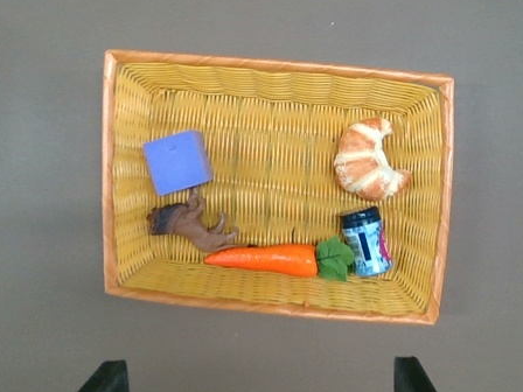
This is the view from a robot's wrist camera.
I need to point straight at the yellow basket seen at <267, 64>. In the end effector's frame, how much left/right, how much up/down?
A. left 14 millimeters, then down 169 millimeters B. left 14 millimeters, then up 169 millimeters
B.
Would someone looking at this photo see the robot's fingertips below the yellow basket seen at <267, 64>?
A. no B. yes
B.
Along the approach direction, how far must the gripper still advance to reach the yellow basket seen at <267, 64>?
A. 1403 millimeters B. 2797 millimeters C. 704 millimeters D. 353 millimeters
D.
